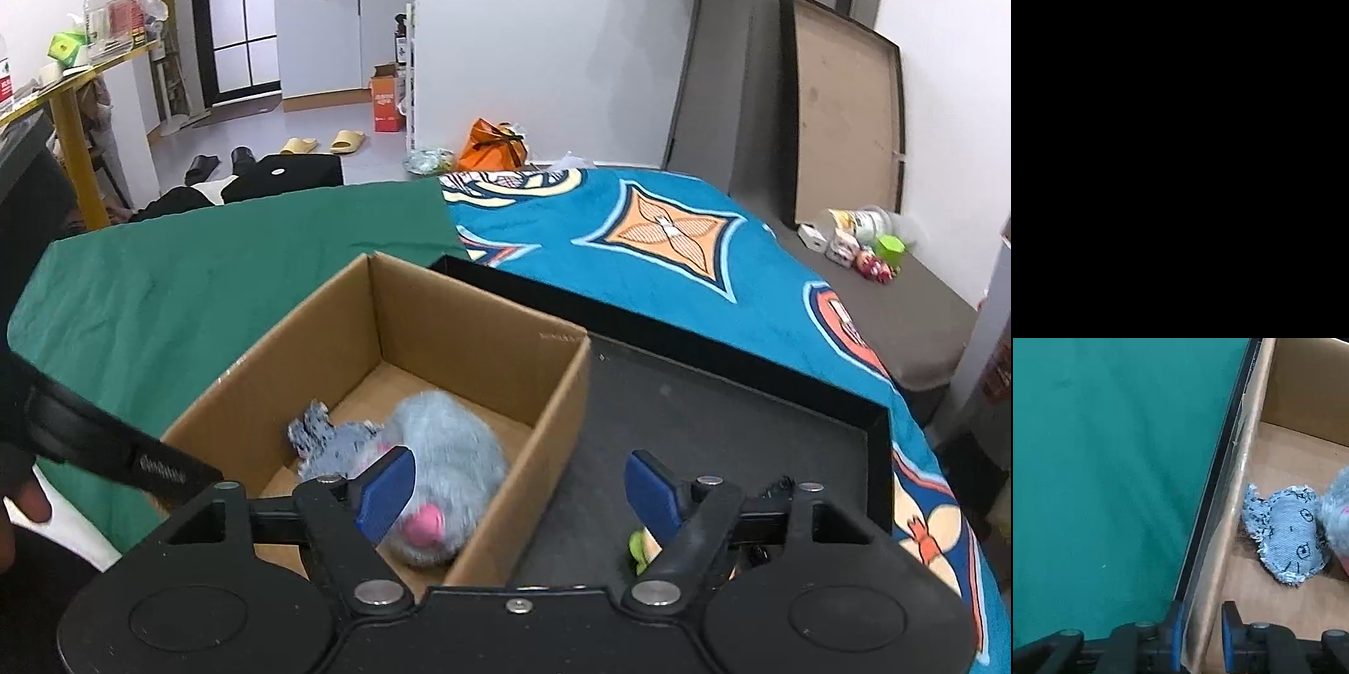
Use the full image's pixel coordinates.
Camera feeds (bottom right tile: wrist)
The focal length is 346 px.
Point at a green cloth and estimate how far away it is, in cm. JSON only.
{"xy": [1021, 449], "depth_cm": 25.4}
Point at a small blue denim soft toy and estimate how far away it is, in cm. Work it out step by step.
Location: (1283, 534)
Edges: (1275, 491), (1293, 586)
Apparent size = sqrt((1293 - 1275)**2 + (586 - 491)**2) = 97 px
Actual size ~ 5.8 cm
Distance from the camera = focal length * actual size / apparent size = 346 * 5.8 / 97 = 20.7 cm
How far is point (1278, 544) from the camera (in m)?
0.19
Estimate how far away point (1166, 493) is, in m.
0.24
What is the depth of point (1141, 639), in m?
0.10
